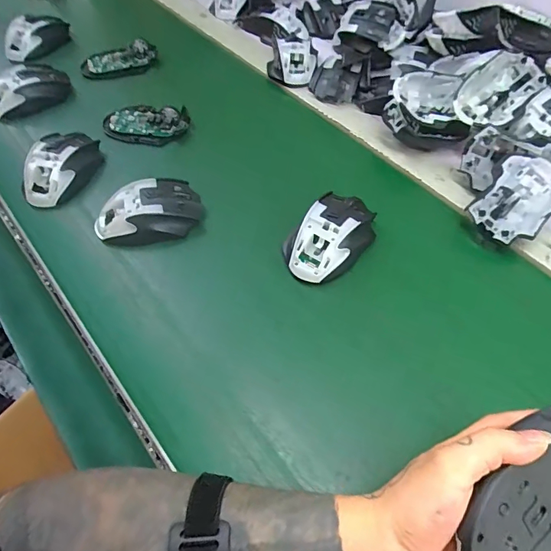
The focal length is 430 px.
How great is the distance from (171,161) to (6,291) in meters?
0.235

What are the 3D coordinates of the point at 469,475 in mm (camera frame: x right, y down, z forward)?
(105, 108, 233)

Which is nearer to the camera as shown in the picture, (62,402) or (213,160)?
(62,402)

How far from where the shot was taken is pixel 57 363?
37.4cm

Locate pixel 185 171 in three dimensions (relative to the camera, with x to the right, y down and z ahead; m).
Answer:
(-0.109, -0.126, 0.520)

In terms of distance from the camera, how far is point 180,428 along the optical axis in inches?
14.58

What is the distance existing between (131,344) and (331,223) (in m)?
0.231

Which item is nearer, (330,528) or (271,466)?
(330,528)

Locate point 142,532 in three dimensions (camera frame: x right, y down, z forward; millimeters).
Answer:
(-77, 150, 251)

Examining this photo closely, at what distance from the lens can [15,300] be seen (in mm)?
423

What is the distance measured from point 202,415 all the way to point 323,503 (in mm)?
147

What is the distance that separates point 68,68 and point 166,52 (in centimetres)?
15.1

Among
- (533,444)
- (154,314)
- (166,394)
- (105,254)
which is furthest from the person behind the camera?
(105,254)

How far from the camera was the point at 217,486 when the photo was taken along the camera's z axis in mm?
281

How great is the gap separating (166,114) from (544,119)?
17.97 inches

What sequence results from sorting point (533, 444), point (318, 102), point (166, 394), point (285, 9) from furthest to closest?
point (285, 9), point (318, 102), point (166, 394), point (533, 444)

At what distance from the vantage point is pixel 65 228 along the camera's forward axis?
1.652 feet

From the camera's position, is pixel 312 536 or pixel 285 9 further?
pixel 285 9

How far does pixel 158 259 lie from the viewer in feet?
1.516

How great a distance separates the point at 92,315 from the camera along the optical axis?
16.93 inches

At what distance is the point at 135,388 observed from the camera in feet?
1.295

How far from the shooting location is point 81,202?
525 mm

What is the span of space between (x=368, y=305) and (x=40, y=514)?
312 mm
